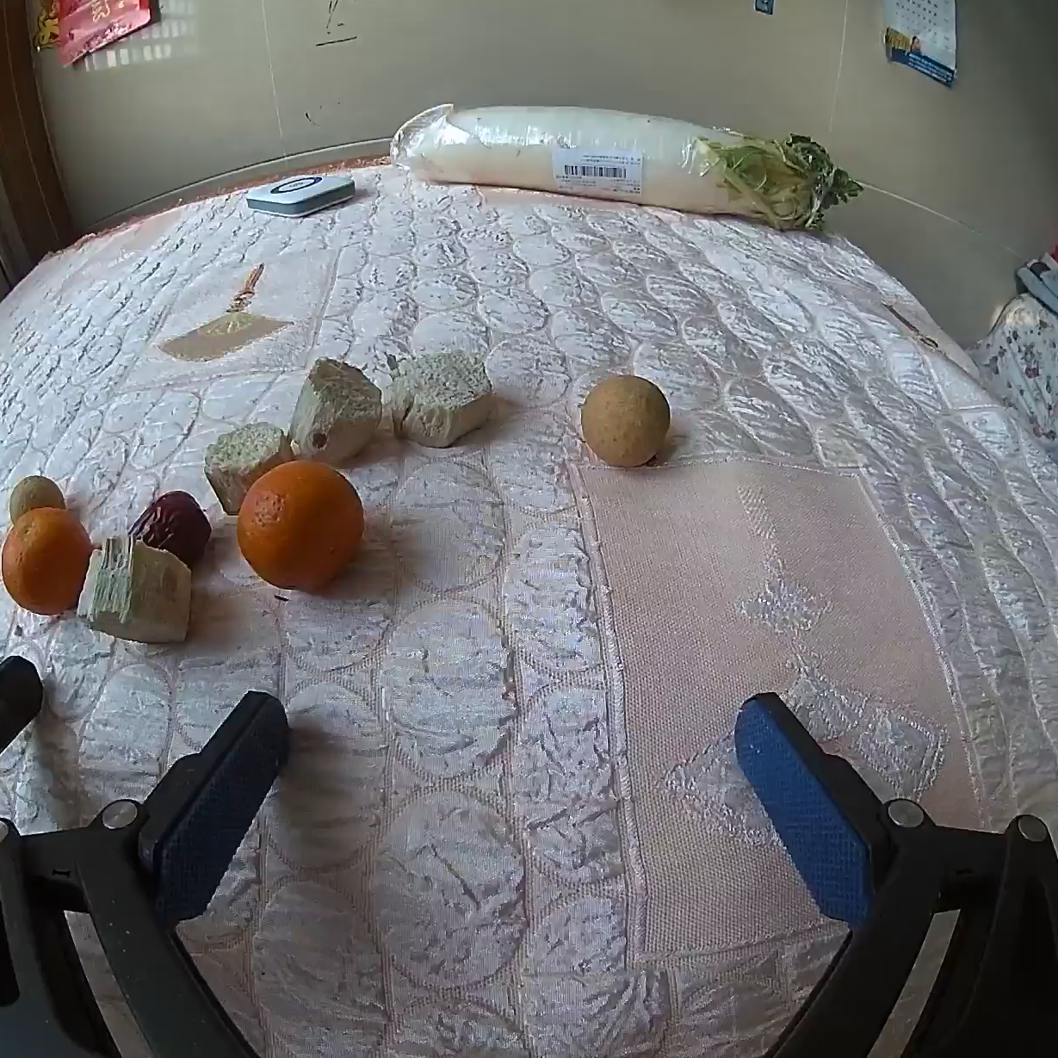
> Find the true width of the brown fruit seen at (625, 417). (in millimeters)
Probably around 26 mm.
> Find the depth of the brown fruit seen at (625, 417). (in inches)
5.6 in from the camera.
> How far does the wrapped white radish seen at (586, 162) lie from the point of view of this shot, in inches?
Roughly 11.0 in.
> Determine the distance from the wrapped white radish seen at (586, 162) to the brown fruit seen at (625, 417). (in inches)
They're about 10.2 in apart.
